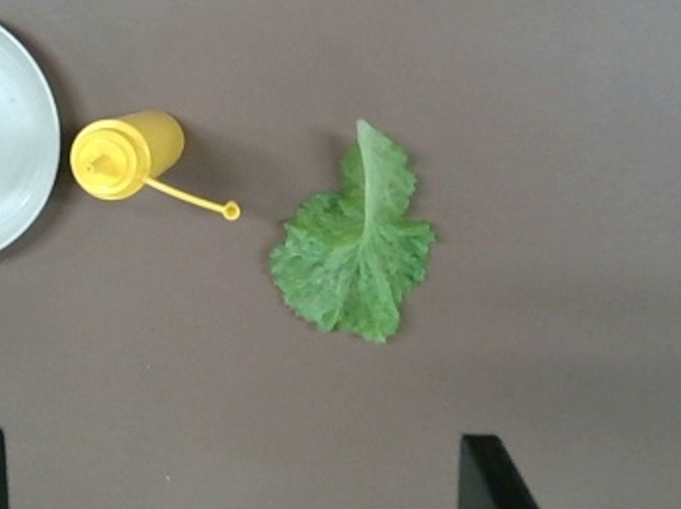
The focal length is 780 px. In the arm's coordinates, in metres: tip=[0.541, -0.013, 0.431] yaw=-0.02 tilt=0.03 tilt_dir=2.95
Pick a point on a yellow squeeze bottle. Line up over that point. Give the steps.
Yellow squeeze bottle: at (118, 156)
Where the gripper would land: (288, 186)
Error right in the picture ~ -0.093 m
Error up in the picture ~ 0.038 m
Picture right, in the arm's axes = (cos(yaw), sin(yaw)) = (cos(-0.02), sin(-0.02)) = (1.000, -0.020)
Picture up, in the arm's axes = (-sin(yaw), cos(yaw)) = (0.020, 1.000)
Move = error right * picture right + error up * picture up = -0.093 * (1.000, -0.020) + 0.038 * (0.020, 1.000) = (-0.092, 0.040) m
Goal = tip + move = (0.541, -0.013) + (-0.092, 0.040) = (0.449, 0.027) m
Length of the move = sqrt((-0.092)**2 + 0.040**2) = 0.100 m
Lined up already (within 0.02 m)? 0.100 >= 0.02, so no
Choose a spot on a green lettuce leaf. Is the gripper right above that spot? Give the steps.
Green lettuce leaf: at (350, 258)
Where the gripper would land: (288, 186)
Error right in the picture ~ 0.046 m
Error up in the picture ~ -0.053 m
Picture right, in the arm's axes = (cos(yaw), sin(yaw)) = (cos(-0.02), sin(-0.02)) = (1.000, -0.020)
Picture up, in the arm's axes = (-sin(yaw), cos(yaw)) = (0.020, 1.000)
Move = error right * picture right + error up * picture up = 0.046 * (1.000, -0.020) + (-0.053) * (0.020, 1.000) = (0.045, -0.054) m
Goal = tip + move = (0.541, -0.013) + (0.045, -0.054) = (0.586, -0.067) m
Length of the move = sqrt(0.045**2 + (-0.054)**2) = 0.070 m
Lined up (within 0.02 m)? 0.070 >= 0.02, so no
